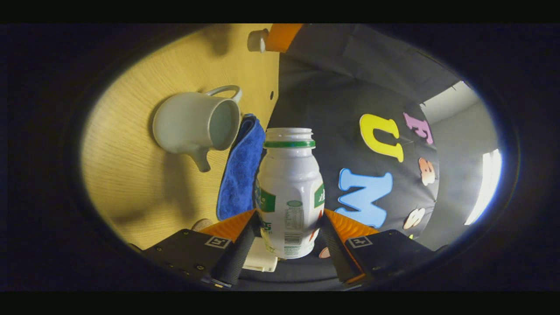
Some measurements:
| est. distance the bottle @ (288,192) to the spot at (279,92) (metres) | 0.69 |
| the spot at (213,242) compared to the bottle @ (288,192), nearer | spot at (213,242) |
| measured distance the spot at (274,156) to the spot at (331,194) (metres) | 0.52 |
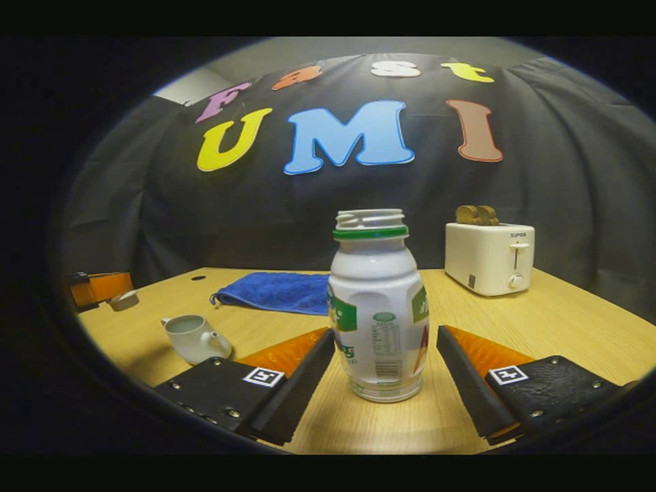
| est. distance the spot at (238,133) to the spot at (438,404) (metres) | 0.92 |
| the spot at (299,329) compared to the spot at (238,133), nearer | spot at (299,329) |
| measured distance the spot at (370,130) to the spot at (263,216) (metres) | 0.42 |
